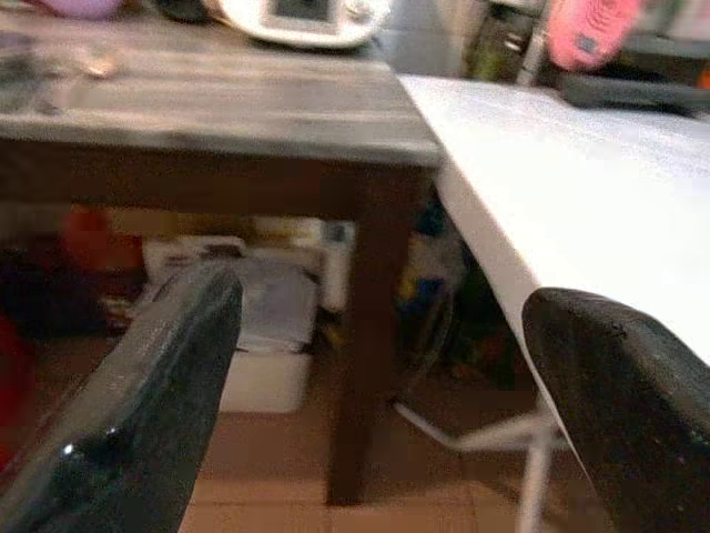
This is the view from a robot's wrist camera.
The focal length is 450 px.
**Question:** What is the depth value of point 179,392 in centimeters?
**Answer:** 6.8 cm

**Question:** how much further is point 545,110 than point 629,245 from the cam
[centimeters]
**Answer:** 28.9 cm

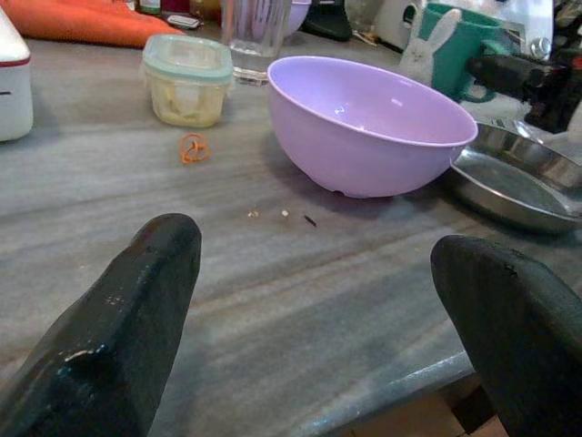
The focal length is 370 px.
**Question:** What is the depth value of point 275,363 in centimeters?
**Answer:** 15.2 cm

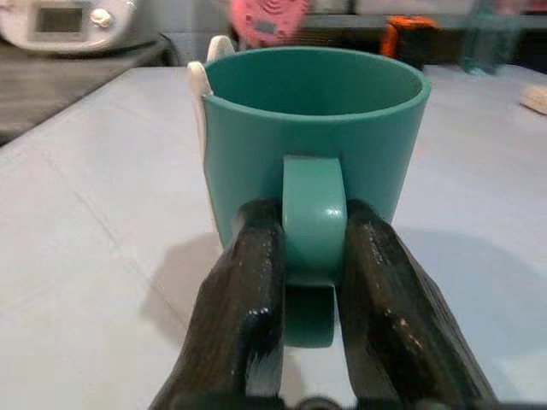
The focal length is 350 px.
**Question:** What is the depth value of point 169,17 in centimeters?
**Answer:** 96.6 cm

